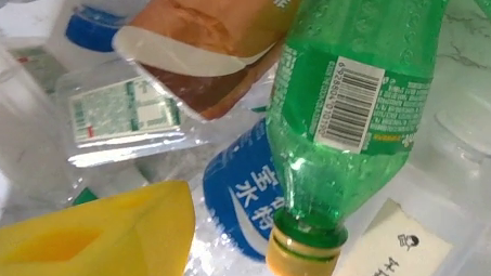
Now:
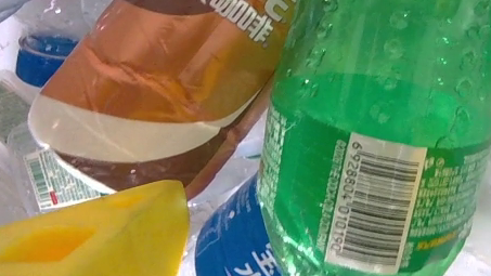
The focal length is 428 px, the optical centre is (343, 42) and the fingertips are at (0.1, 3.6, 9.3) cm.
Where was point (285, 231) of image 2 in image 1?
[288, 124]
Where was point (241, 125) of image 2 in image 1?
[259, 66]
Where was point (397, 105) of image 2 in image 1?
[369, 42]
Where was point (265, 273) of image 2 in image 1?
[259, 188]
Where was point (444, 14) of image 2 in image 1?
out of view
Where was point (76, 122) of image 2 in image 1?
[154, 43]
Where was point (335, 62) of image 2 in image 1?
[333, 14]
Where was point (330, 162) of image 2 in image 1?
[323, 75]
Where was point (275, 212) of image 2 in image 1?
[282, 113]
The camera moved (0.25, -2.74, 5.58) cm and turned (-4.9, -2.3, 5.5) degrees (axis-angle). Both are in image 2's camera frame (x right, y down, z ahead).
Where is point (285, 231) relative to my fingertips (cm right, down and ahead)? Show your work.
Match in image 1: (288, 124)
Lens distortion: small
With the camera's turn undone = (288, 124) rotated by (4.9, 2.3, -5.5) degrees = (312, 90)
Parallax in y = 90 - 231 = -141 px
Pixels from centre = 90 - 42 = 48 px
Depth = (focal length * move down - pixels from centre * move ahead) / parallax = (428 * (-2.74) - 48 * 5.58) / (-141) = (-1172.72 - 267.84) / (-141) = -1440.56 / (-141) = 10.2 cm
Right of the camera = (x - centre x) * depth / focal length = (285 - 343) * 10.2 / 428 = -1.4 cm
Down from the camera = (y - centre y) * depth / focal length = (231 - 42) * 10.2 / 428 = 4.5 cm
From the fingertips = (right, down, depth) - fingertips = (-1.4, 4.5, 10.2) - (0.1, 3.6, 9.3) = (-1.5, 0.9, 0.9) cm
Would closing now pinch that exact spot? maybe
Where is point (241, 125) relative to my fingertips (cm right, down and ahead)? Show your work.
Match in image 1: (259, 66)
Lens distortion: small
With the camera's turn undone = (259, 66) rotated by (4.9, 2.3, -5.5) degrees = (278, 36)
Parallax in y = 36 - 125 = -89 px
Pixels from centre = 36 - 42 = -6 px
Depth = (focal length * move down - pixels from centre * move ahead) / parallax = (428 * (-2.74) - (-6) * 5.58) / (-89) = (-1172.72 - (-33.48)) / (-89) = -1139.24 / (-89) = 12.8 cm
Right of the camera = (x - centre x) * depth / focal length = (241 - 343) * 12.8 / 428 = -3.1 cm
Down from the camera = (y - centre y) * depth / focal length = (125 - 42) * 12.8 / 428 = 2.5 cm
From the fingertips = (right, down, depth) - fingertips = (-3.1, 2.5, 12.8) - (0.1, 3.6, 9.3) = (-3.2, -1.1, 3.5) cm
Would closing now pinch that exact spot? no
